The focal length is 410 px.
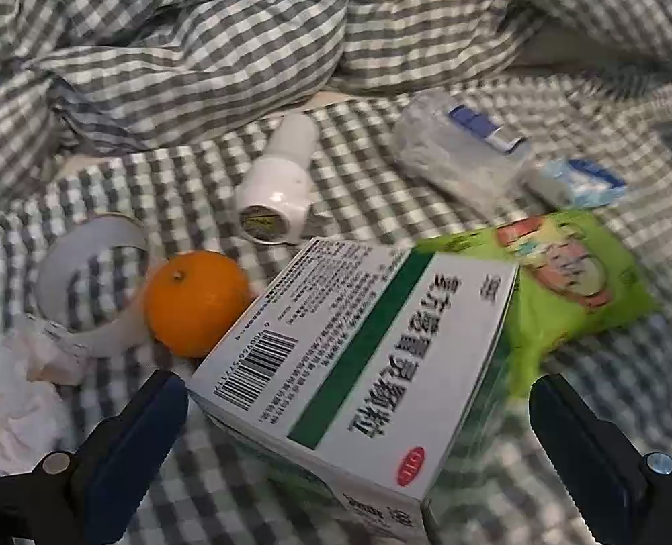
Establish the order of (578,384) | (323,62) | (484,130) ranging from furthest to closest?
1. (323,62)
2. (484,130)
3. (578,384)

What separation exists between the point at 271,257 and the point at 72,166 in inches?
8.84

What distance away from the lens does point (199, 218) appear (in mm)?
260

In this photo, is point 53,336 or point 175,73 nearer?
point 53,336

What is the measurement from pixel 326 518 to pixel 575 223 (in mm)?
219

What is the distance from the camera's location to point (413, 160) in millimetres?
270

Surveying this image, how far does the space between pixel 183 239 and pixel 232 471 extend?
146 mm

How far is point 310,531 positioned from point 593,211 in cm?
29.2

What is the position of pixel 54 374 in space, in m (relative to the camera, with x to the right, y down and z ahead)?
(-0.142, 0.052, 0.169)

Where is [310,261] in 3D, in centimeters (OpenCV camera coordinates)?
(-0.9, -0.4, 13.8)

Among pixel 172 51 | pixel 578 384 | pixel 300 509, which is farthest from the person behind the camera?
pixel 172 51

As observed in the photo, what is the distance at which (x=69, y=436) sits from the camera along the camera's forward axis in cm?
17.0

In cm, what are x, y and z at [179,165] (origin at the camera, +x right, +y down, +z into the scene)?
(-11.8, -7.9, 28.7)

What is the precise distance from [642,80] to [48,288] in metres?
0.64

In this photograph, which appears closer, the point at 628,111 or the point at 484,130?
the point at 484,130

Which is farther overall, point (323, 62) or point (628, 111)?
point (628, 111)

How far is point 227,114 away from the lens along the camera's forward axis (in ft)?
0.98

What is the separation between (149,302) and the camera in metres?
0.19

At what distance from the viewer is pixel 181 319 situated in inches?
7.24

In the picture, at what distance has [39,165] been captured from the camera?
0.26 m

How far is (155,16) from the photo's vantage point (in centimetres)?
26.0

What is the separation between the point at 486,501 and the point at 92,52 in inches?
14.66

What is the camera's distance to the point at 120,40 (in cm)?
25.6
